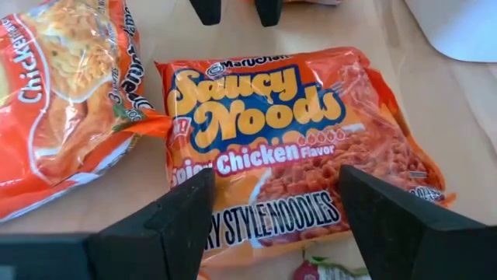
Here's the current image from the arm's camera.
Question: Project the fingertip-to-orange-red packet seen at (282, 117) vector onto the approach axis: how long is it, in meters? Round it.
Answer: roughly 0.02 metres

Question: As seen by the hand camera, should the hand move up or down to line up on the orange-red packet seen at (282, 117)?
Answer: up

